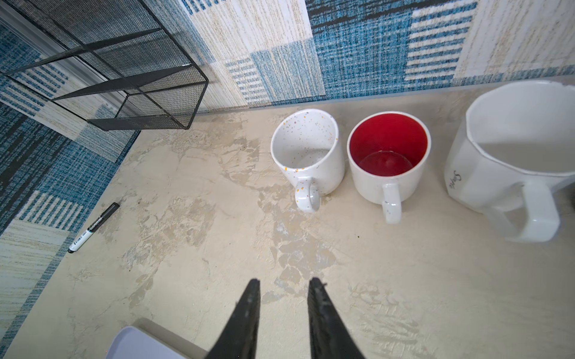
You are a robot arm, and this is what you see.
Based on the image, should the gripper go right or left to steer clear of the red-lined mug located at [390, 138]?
Left.
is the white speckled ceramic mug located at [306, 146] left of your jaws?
No.
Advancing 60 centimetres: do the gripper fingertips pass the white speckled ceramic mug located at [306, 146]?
Yes.
